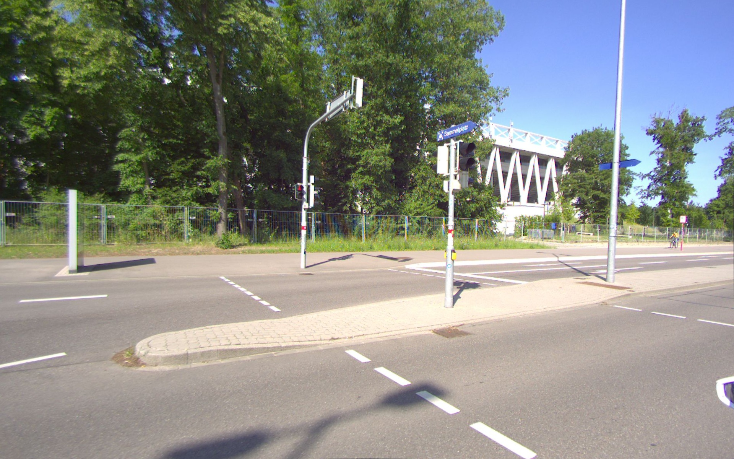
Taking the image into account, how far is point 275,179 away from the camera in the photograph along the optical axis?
2855cm

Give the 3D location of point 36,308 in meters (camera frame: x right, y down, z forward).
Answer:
(-5.95, 1.30, 6.73)

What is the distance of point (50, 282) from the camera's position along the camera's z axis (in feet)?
31.3

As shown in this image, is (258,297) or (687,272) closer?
(258,297)

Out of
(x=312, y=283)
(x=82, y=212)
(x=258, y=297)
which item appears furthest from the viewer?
(x=82, y=212)

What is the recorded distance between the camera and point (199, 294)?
823 cm

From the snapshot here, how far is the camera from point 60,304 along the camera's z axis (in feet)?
22.5

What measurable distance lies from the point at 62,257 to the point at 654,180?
7891 cm

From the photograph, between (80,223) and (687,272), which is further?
(80,223)

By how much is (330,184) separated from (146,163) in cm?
1234

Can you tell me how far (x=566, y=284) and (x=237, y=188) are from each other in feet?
61.2

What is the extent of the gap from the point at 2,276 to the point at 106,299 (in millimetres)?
5368

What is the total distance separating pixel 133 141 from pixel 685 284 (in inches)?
951

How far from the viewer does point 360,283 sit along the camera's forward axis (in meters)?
10.2

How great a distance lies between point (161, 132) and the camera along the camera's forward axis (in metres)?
20.5

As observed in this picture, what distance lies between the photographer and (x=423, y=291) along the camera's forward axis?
8858mm

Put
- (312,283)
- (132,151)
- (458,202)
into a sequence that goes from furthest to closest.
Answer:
(458,202)
(132,151)
(312,283)

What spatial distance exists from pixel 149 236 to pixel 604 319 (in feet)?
65.1

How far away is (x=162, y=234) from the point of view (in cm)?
1964

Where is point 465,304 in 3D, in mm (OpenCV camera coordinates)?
(1892, 1374, 7468)

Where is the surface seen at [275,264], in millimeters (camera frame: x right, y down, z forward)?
(-3634, 1195, 14550)

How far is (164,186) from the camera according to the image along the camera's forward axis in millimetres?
20599
